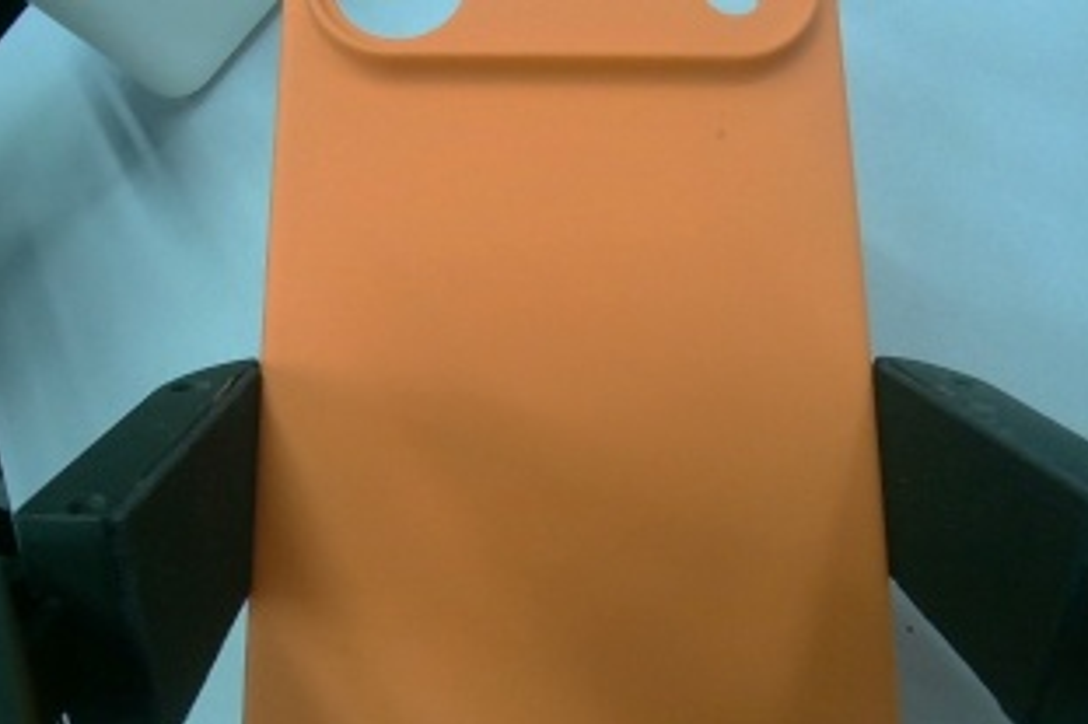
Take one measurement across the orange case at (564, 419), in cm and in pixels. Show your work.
Physical span ≈ 7.2 cm
Endpoints: (267, 419), (872, 419)
Apparent span = 872 - 267 = 605 px
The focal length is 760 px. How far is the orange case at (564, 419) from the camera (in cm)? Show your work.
Distance from the camera = focal length · physical span / apparent span = 760 · 7.2 / 605 = 9.0 cm
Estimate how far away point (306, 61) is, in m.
0.09
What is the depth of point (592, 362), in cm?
9.1
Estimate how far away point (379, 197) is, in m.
0.09
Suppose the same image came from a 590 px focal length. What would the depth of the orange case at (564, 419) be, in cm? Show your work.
Distance from the camera = focal length · physical span / apparent span = 590 · 7.2 / 605 = 7.0 cm
